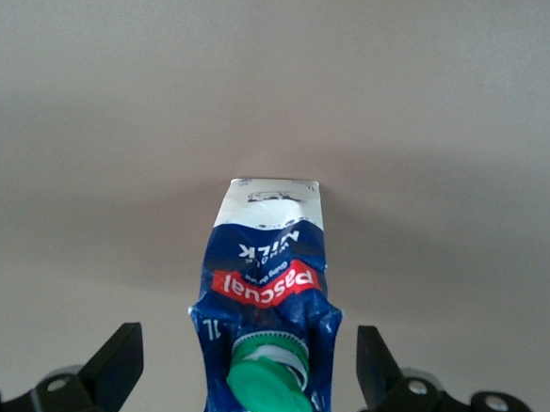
viewer distance to pixel 151,96 = 0.289 meters
pixel 95,79 distance from viewpoint = 0.287 meters
estimated 3D distance, pixel 95,79 to pixel 427,321 = 0.364 meters
estimated depth of pixel 202,346 = 0.140 meters
pixel 427,321 observed depth = 0.350 meters
nearer to lens (pixel 441,269 / pixel 171,71) = pixel 171,71
